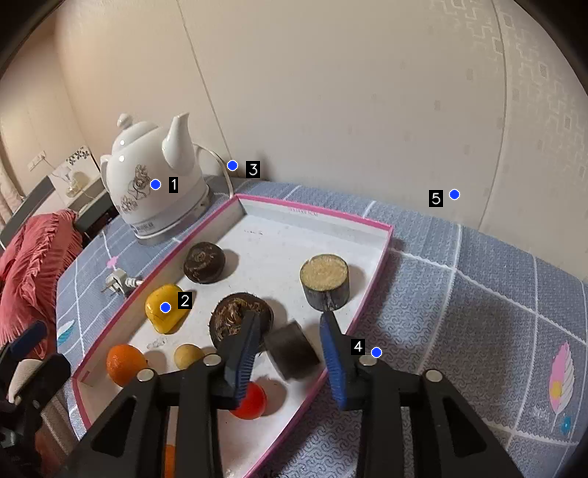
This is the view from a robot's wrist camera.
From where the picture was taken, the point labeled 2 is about 18 centimeters away.
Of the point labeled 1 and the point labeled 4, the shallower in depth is the point labeled 4.
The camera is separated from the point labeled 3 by 38 centimeters.
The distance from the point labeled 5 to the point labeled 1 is 36 centimeters.
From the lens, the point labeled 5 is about 19 centimeters away.
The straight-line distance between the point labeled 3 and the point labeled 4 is 38 centimeters.
